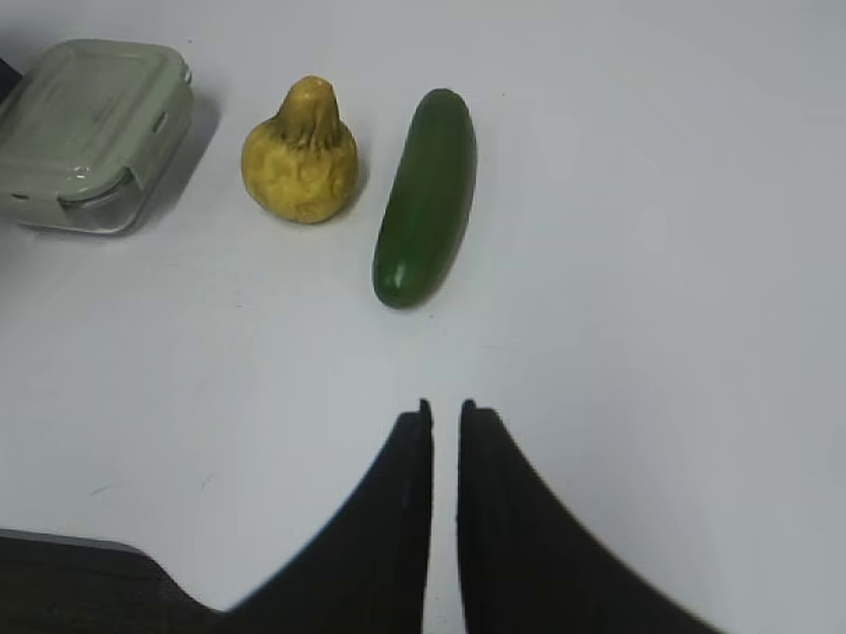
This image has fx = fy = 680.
To aim straight at the lid at [76, 119], how far up or down in the end effector's frame should the gripper travel? Tell me briefly.
Answer:
Go 0.005 m up.
need to line the fingers up with the lid at [76, 119], which way, left or right? Tell me briefly.
Answer:
That's left.
I need the distance between the fingertips and the cucumber. Tell me briefly.
Answer:
0.292 m away.
